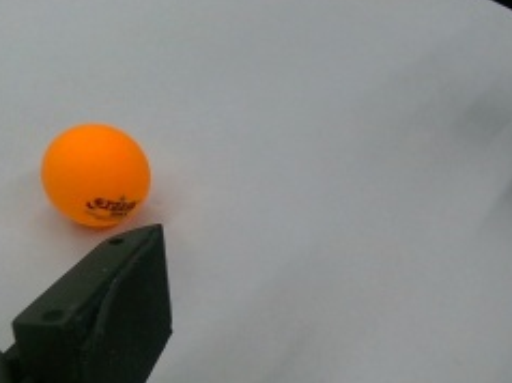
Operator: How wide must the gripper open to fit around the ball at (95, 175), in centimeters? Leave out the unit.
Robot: 3.9
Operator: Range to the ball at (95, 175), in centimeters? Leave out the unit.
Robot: 17.1
